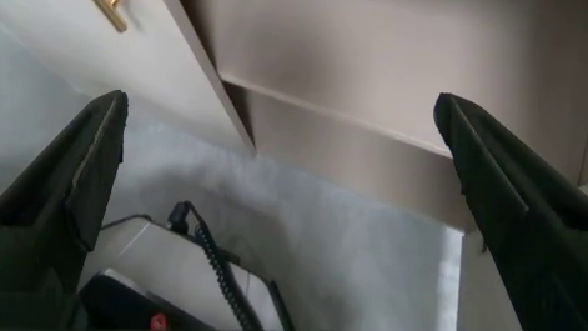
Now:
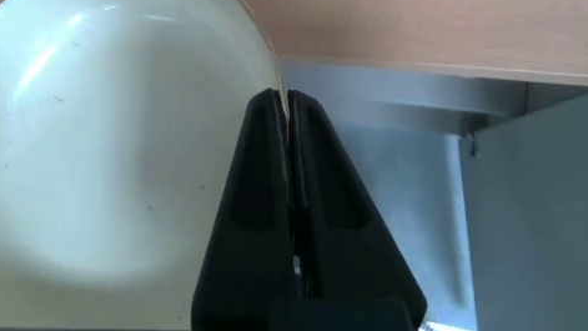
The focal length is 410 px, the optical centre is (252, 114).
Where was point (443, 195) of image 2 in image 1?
[425, 302]
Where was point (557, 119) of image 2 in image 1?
out of view
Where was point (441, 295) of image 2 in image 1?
out of view
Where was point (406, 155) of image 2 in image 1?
[392, 242]
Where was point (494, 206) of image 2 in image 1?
[505, 310]
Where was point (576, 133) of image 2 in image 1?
out of view
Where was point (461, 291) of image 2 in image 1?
out of view
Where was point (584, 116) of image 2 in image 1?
out of view
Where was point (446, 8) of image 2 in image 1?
out of view
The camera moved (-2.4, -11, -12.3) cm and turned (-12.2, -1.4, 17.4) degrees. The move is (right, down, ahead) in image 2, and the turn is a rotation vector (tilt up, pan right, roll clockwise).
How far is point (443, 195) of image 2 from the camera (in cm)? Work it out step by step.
Match in image 1: (425, 302)
Lens distortion: small
Without the rotation = (425, 302) rotated by (12.2, 1.4, -17.4) degrees = (460, 150)
Parallax in y = 150 - 195 = -45 px
Pixels from centre = 150 - 114 = 36 px
Depth = (focal length * move down - pixels from centre * move ahead) / parallax = (410 * (-11) - 36 * (-12.3)) / (-45) = (-4510 - (-442.8)) / (-45) = -4067.2 / (-45) = 90.4 cm
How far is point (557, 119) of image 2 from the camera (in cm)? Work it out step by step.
Match in image 1: out of view, so can't triangulate
Depth by eye ≈ 40.0 cm
